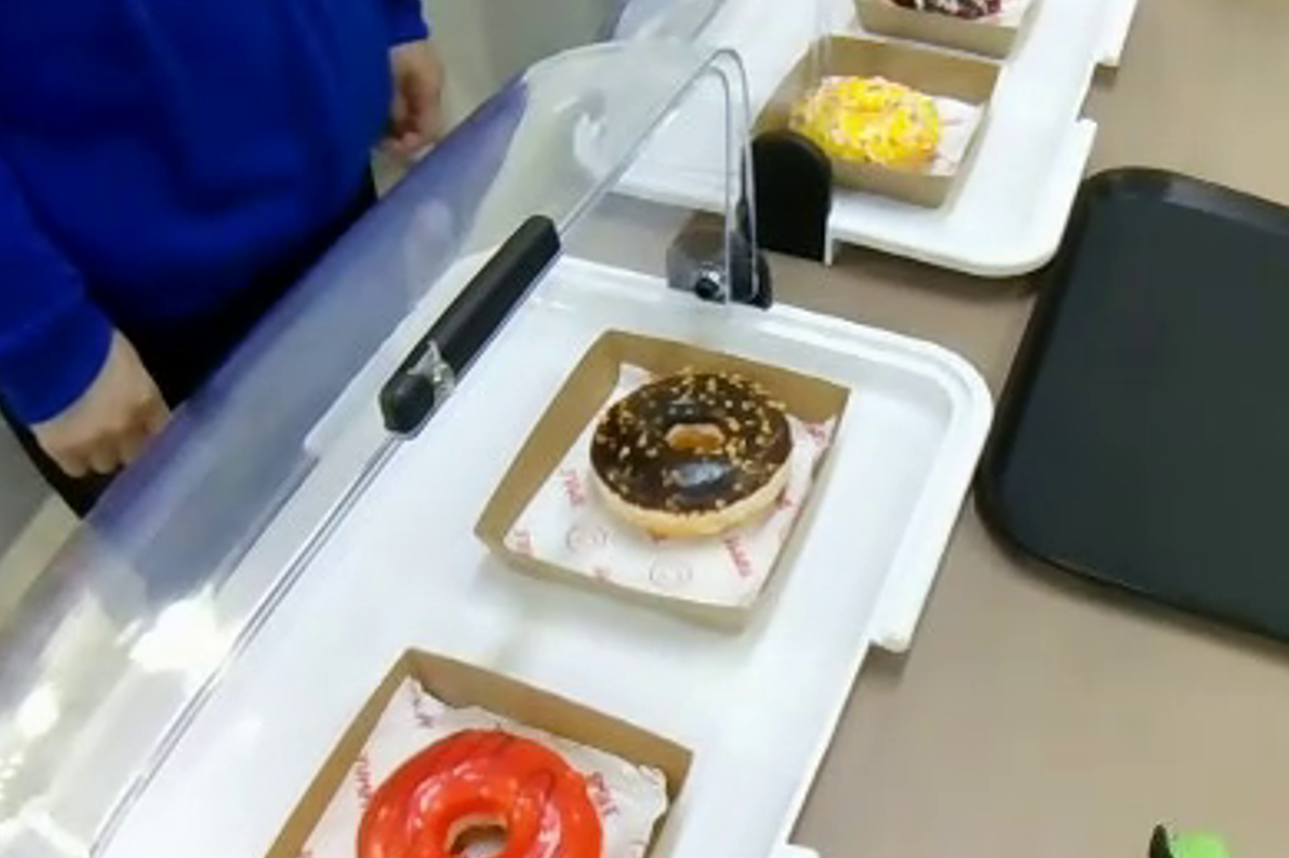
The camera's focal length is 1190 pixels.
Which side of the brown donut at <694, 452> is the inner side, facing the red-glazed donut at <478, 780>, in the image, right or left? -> Left.
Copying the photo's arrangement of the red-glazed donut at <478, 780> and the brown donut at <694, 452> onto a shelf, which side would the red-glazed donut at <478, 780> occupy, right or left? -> Left.
